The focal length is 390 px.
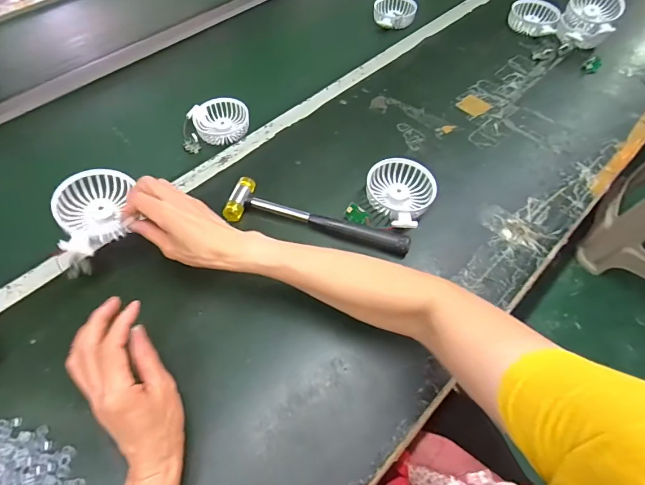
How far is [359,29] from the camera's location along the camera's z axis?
2.758 ft

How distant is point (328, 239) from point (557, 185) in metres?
0.345

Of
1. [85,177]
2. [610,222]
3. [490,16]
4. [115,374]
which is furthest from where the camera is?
[610,222]

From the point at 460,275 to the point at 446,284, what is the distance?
134 millimetres

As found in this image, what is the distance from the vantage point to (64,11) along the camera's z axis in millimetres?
943

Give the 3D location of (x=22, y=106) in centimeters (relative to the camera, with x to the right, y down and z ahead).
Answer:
(-54.6, -24.6, 65.2)

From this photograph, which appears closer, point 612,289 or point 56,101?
point 56,101

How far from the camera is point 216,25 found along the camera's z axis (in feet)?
2.734

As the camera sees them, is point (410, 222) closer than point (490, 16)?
Yes

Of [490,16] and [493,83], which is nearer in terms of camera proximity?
[493,83]

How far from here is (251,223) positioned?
19.98 inches

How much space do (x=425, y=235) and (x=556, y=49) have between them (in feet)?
1.703

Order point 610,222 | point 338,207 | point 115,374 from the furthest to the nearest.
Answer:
point 610,222 → point 338,207 → point 115,374

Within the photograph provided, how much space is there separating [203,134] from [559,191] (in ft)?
1.767

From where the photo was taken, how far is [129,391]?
1.031 ft

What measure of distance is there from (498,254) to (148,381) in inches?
16.72

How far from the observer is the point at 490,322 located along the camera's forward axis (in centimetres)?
31.9

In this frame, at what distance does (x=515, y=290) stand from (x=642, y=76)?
1.963 feet

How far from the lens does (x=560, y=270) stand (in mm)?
1262

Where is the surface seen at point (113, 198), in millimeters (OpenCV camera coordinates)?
(-246, -52, 435)

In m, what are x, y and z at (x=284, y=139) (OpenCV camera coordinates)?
(-0.060, -0.160, 0.587)

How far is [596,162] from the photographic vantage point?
1.952ft

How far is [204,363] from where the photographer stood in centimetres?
40.9
